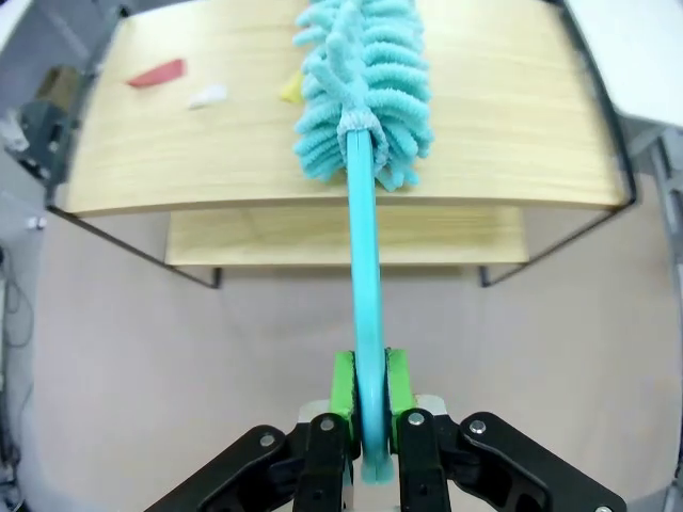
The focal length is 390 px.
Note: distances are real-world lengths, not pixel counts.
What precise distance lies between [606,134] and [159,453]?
0.682 metres

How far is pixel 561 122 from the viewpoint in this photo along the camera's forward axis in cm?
22.9

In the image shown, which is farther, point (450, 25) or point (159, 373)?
point (159, 373)

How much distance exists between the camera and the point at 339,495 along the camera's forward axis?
8.3 centimetres

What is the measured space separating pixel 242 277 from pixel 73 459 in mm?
473

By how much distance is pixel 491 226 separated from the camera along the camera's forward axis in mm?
399

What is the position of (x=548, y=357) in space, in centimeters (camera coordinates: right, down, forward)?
(30.3, 14.4, 52.1)

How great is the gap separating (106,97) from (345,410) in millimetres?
292

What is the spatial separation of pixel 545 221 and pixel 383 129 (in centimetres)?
50.1

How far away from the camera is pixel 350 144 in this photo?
152 mm

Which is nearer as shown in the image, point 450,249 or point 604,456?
point 450,249

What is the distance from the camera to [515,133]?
22.8 centimetres

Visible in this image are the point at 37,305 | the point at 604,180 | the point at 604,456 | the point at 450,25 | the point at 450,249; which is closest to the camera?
the point at 604,180

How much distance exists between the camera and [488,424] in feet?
0.333

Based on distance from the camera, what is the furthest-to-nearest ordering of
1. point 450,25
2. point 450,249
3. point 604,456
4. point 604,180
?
point 604,456
point 450,249
point 450,25
point 604,180

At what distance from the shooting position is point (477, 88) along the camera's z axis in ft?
0.773

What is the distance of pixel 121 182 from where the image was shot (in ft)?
0.755

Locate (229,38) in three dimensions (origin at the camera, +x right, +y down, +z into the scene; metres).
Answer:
(-0.089, -0.170, 0.252)

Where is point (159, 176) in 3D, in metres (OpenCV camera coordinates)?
(-0.123, -0.056, 0.229)

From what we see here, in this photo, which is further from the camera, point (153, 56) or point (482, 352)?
point (482, 352)

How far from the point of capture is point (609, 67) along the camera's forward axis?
643 millimetres

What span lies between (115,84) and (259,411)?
45.1 cm

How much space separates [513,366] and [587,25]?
2.642ft
